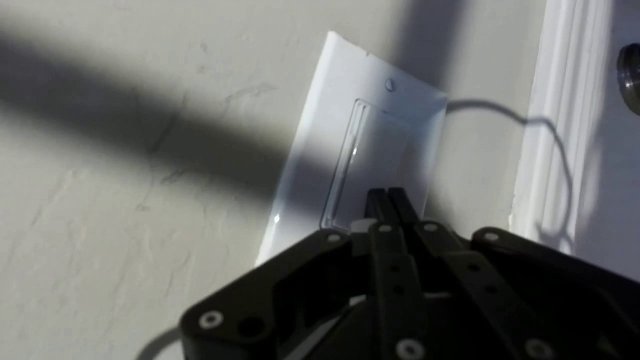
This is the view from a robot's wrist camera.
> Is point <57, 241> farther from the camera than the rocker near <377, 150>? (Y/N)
N
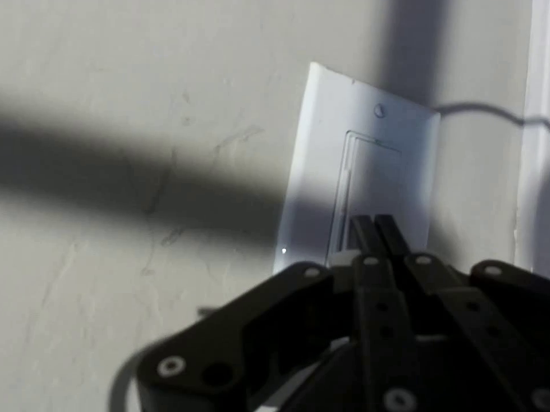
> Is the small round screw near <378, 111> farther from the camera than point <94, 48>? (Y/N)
Y
